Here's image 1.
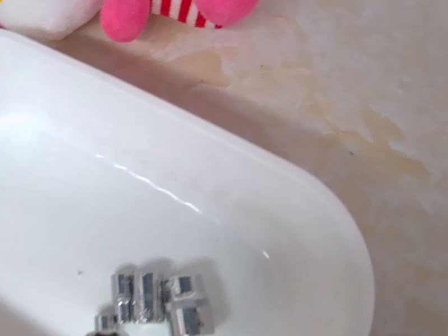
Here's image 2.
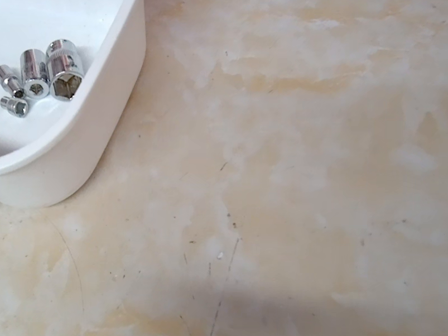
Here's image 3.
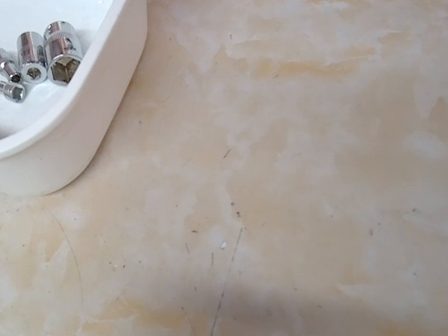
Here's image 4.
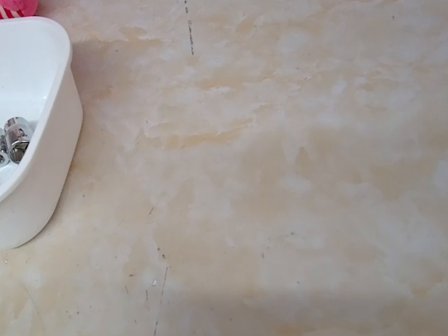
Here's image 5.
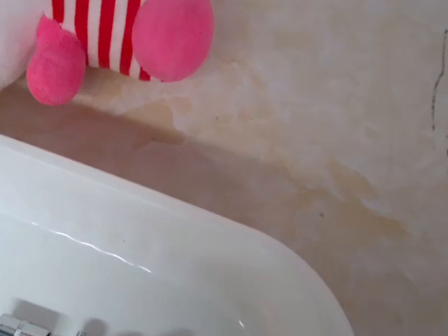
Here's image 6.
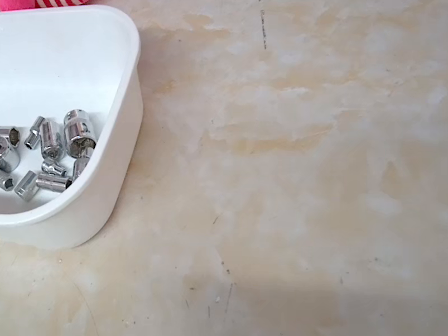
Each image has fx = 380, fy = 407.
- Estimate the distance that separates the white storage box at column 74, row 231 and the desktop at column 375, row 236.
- 6.7 inches
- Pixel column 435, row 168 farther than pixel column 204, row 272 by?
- 1.4 inches
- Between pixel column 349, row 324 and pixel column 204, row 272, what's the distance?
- 3.0 inches
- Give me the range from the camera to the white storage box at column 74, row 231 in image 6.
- 8.4 inches
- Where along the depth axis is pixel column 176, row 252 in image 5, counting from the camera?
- 6.9 inches
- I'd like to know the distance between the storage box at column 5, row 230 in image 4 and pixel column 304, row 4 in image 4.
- 11.8 inches
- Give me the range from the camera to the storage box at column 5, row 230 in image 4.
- 8.0 inches
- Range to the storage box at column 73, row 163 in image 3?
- 7.1 inches
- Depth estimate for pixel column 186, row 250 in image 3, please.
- 7.4 inches
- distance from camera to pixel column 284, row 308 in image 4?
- 8.6 inches
